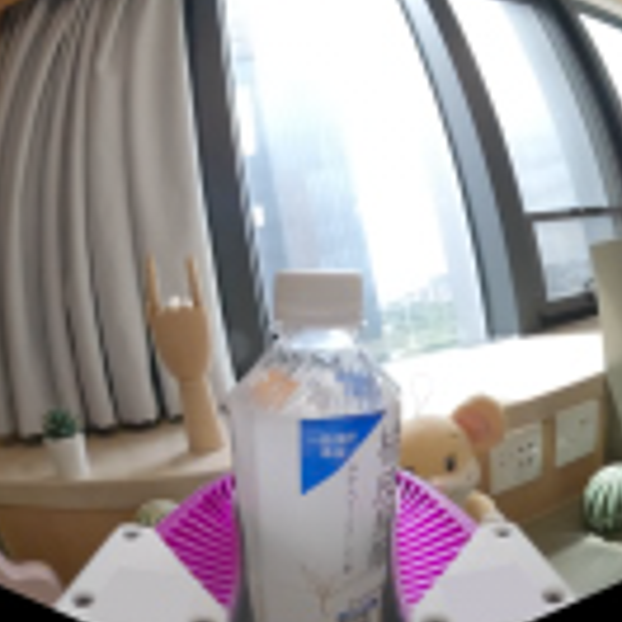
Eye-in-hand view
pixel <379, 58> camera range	115.7 cm
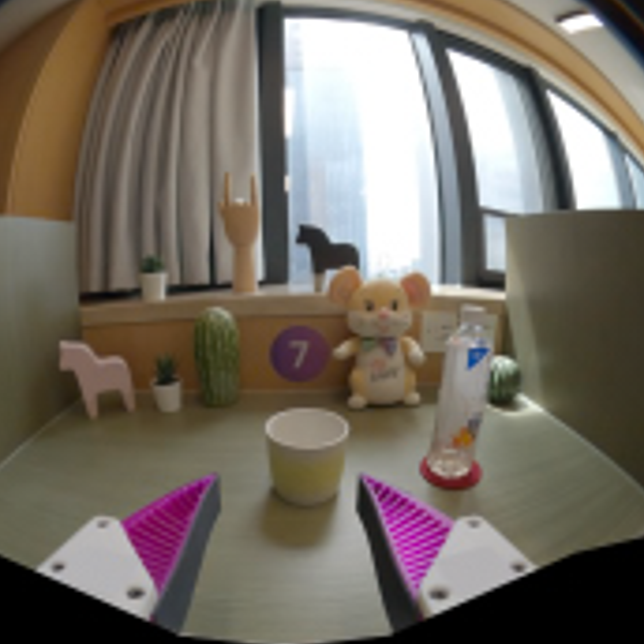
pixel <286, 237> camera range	111.1 cm
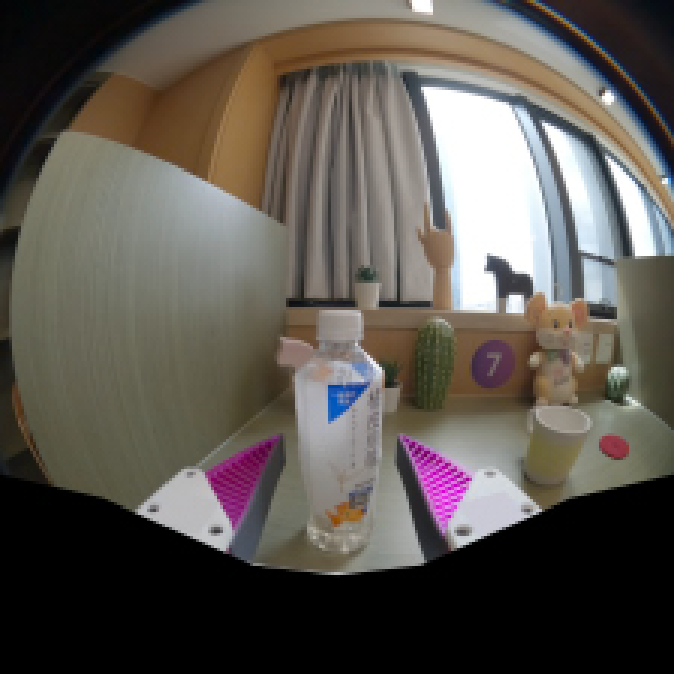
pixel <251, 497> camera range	8.5 cm
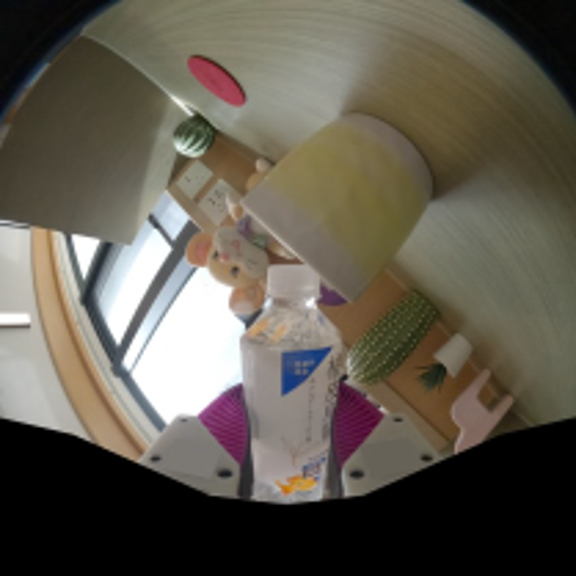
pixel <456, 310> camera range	25.8 cm
